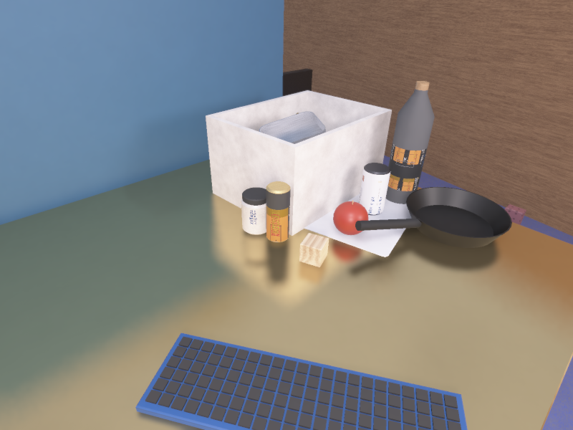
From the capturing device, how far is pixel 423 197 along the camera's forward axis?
987mm

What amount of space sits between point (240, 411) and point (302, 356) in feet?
0.434

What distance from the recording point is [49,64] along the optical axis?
841 millimetres

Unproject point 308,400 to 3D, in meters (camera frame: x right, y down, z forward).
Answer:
(0.030, 0.255, 0.504)

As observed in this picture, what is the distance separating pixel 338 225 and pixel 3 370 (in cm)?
65.2

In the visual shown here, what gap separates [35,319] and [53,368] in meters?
0.124

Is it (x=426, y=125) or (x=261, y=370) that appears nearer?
(x=261, y=370)

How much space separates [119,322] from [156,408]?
0.648ft

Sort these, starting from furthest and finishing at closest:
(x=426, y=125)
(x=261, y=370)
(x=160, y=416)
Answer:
1. (x=426, y=125)
2. (x=261, y=370)
3. (x=160, y=416)

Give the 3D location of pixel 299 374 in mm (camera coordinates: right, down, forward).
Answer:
(19, 233, 538)

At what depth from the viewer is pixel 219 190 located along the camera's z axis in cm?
100.9

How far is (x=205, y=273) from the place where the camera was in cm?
74.8

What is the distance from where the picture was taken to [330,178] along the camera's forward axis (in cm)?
90.0

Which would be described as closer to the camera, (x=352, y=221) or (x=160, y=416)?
(x=160, y=416)

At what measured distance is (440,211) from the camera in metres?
0.970

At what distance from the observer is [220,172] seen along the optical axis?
97.2cm

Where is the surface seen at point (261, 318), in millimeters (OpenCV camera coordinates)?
(-44, 183, 649)

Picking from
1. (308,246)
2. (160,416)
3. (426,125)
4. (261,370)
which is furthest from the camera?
(426,125)

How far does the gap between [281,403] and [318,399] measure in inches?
1.99

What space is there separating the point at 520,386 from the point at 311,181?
0.531 meters

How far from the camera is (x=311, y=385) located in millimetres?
524

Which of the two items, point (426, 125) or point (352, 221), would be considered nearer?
point (352, 221)

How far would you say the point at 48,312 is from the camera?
2.130 ft
